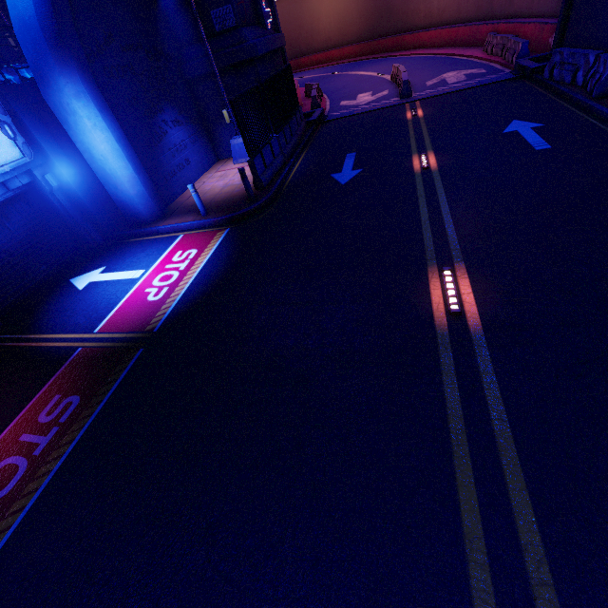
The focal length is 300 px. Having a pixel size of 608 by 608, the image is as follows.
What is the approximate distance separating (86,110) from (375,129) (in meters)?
10.8

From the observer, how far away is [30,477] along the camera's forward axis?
4672 mm

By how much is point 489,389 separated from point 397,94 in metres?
19.3

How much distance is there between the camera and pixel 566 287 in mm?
4832

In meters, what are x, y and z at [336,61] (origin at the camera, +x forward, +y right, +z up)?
(39.16, 4.22, 31.26)

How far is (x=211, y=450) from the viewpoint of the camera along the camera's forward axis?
14.0 feet

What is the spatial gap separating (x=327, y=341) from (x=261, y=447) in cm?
196

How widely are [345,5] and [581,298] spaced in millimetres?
45625

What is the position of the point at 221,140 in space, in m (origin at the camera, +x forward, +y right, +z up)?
(14.95, -4.04, 8.06)

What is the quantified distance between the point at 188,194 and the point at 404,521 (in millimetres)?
13080

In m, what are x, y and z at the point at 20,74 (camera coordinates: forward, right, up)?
(9.06, -8.45, 6.84)

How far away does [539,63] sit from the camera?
14305mm

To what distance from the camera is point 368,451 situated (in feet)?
12.3

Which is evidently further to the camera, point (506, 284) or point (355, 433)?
point (506, 284)

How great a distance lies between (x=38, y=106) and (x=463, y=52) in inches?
1014

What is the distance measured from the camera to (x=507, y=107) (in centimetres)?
1149

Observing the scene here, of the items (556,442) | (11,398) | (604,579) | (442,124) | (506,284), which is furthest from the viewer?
(442,124)

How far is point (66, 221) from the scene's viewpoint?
10648 millimetres

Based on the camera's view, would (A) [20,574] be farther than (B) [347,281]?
No

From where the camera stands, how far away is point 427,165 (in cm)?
925

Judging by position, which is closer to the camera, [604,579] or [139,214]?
[604,579]

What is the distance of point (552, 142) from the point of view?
8539 millimetres

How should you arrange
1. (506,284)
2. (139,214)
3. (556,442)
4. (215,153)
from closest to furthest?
(556,442)
(506,284)
(139,214)
(215,153)
